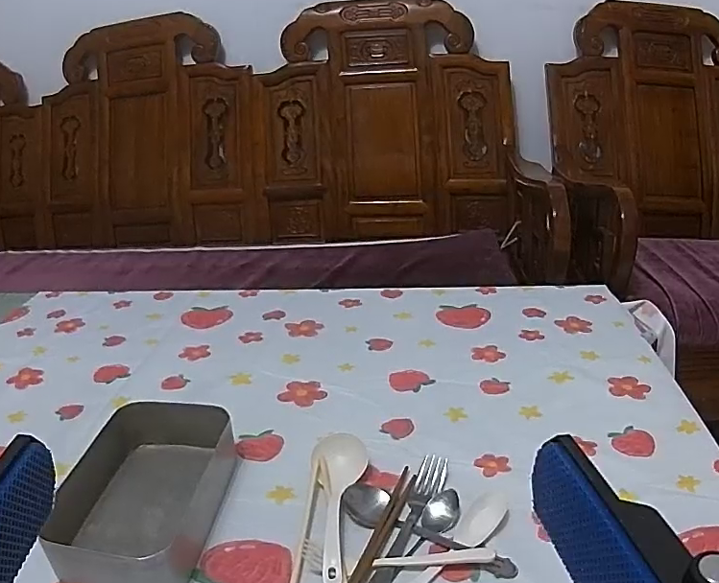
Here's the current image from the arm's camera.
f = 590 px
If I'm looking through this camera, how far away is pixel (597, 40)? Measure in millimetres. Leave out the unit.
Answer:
1428
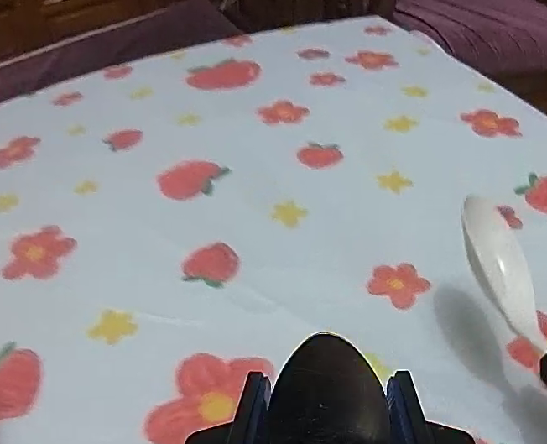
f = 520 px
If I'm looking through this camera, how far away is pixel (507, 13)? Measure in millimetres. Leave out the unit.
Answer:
980
